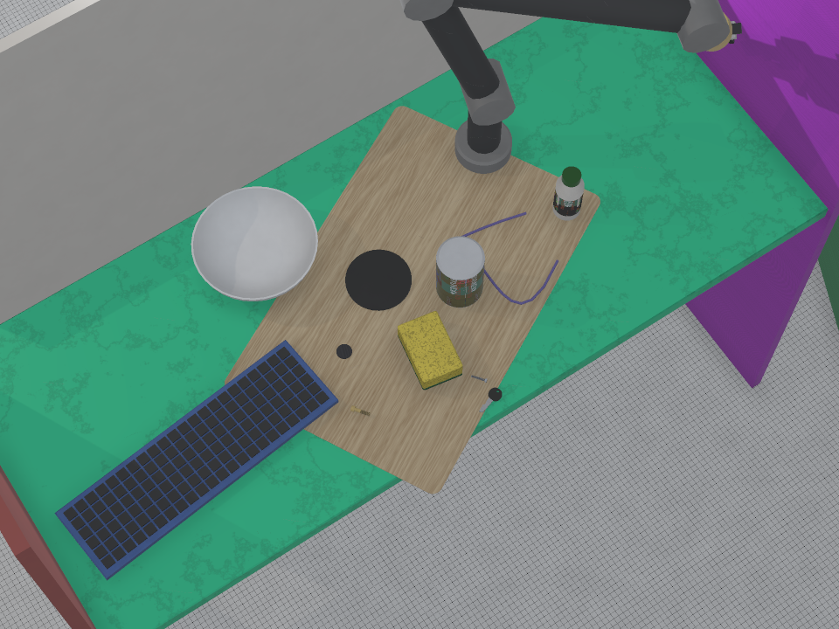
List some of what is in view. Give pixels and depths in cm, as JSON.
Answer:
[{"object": "coin", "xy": [343, 351], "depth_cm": 267.4}, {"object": "bottle", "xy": [568, 194], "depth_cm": 269.2}]

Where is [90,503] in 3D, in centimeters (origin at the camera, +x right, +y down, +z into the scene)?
(-48.7, 28.0, 256.1)

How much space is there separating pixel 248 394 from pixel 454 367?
0.32 metres

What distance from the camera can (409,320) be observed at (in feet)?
8.85

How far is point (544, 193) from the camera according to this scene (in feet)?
9.14

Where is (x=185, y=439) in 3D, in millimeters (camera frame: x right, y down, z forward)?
(-352, 189, 2604)

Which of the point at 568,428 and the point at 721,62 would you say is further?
the point at 568,428

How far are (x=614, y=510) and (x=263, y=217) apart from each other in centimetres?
102.4

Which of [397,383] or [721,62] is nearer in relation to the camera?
[397,383]

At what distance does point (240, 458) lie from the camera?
2.59 metres

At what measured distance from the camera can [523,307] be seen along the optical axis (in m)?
2.71

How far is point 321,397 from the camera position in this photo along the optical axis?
2.63 m

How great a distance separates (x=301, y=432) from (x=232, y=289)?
25.8 cm

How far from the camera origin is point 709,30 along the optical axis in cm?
242.1

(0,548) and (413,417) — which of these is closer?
(413,417)

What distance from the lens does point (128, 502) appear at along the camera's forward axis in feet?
8.40

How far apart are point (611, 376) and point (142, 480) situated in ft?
3.97

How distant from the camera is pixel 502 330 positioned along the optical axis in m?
2.69
